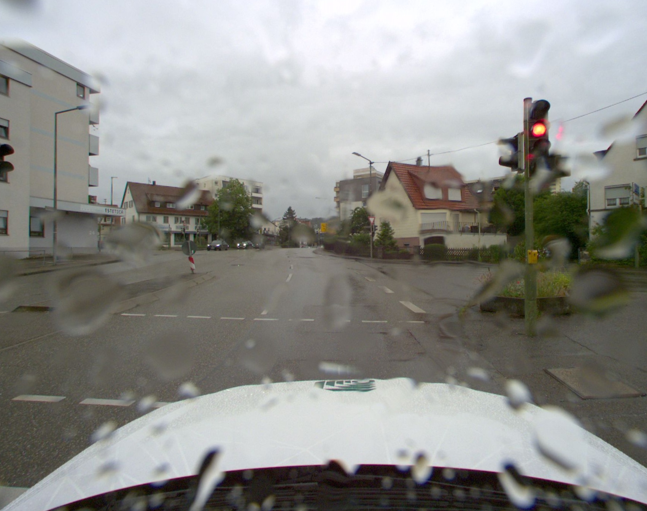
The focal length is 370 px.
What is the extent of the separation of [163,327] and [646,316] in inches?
330

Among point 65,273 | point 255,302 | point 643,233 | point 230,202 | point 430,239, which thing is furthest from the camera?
point 230,202

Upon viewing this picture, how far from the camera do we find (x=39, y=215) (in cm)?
2815

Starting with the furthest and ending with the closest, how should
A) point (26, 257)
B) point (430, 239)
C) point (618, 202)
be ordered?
1. point (430, 239)
2. point (26, 257)
3. point (618, 202)

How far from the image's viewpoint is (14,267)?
20.3 m

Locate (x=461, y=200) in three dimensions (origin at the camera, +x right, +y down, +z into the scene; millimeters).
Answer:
(13475, -5273, 35038)

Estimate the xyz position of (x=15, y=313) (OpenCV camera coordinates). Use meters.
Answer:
(-6.15, 1.12, 7.72)

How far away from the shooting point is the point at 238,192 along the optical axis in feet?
240

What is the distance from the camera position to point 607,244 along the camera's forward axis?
19.7 meters

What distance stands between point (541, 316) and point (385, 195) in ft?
103

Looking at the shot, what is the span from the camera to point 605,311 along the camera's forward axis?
6704mm

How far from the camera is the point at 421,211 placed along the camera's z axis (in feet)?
105

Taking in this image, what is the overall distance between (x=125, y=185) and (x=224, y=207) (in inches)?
828

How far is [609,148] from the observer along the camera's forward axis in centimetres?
2177

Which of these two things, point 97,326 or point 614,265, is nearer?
point 97,326

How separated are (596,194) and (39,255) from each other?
38.1 m

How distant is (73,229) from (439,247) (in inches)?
1164

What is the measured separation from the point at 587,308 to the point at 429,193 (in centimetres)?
2759

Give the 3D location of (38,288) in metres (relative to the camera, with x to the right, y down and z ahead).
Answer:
(-8.89, 1.00, 12.01)

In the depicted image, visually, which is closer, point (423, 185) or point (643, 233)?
point (643, 233)

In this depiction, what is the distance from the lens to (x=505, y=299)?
6774mm

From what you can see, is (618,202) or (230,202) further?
(230,202)

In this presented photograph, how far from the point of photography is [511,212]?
125 feet
